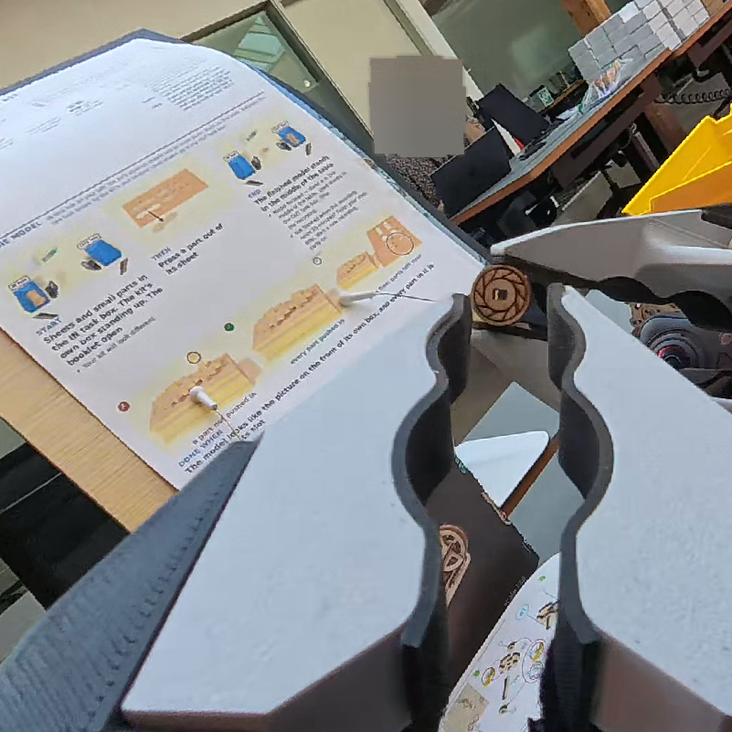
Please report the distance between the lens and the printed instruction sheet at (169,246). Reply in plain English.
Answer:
Estimated at 0.565 meters.
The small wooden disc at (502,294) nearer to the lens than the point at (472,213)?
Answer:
yes
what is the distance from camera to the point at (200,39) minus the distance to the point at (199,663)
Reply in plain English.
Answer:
Roughly 4.828 meters farther from the camera.
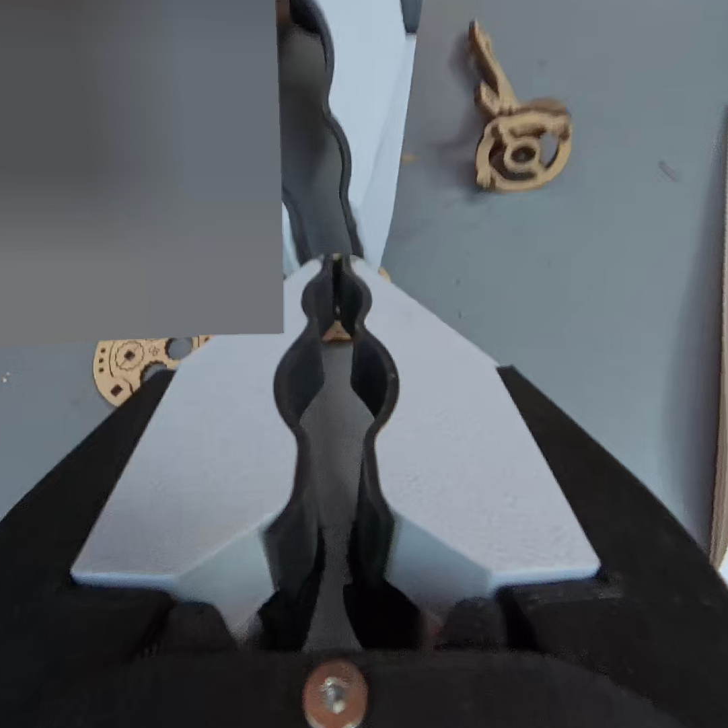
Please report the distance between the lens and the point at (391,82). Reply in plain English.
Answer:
Estimated at 0.130 meters.
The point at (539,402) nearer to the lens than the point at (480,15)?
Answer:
yes
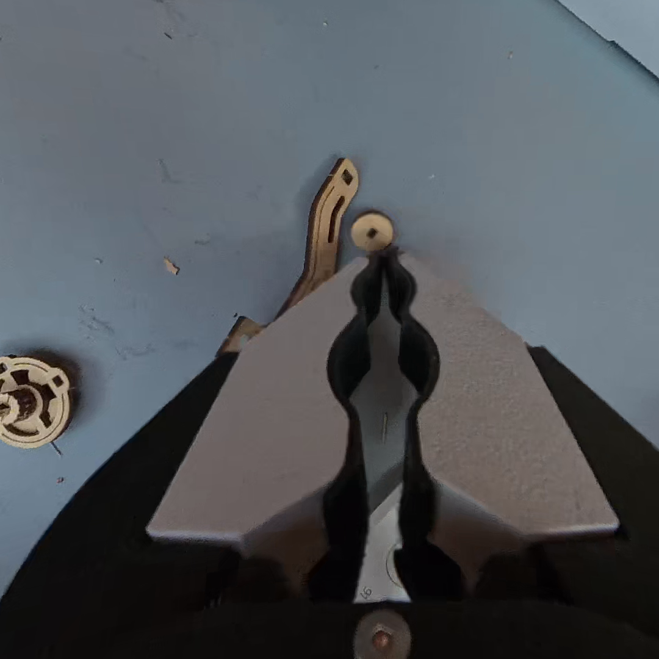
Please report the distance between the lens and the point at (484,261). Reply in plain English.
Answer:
Estimated at 0.148 meters.
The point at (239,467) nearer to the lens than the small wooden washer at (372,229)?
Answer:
yes
